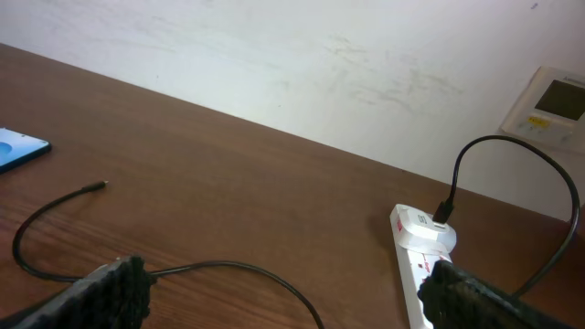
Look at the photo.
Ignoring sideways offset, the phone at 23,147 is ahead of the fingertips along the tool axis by 26.1cm.
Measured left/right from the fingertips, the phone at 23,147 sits 32.8cm to the left.
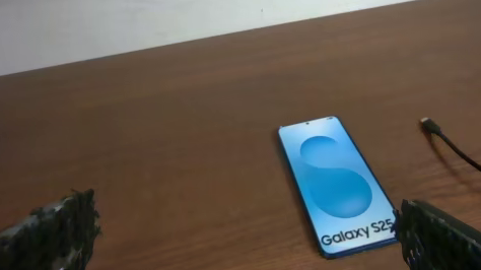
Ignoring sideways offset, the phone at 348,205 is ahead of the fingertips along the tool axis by 15.4cm.
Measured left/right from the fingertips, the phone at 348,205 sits 8.7cm to the right.
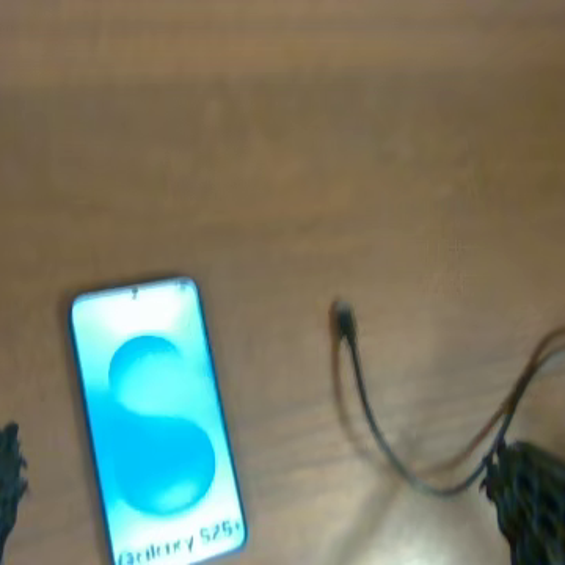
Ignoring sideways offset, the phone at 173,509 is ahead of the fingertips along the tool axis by 12.8cm.
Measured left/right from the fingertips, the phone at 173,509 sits 5.1cm to the left.
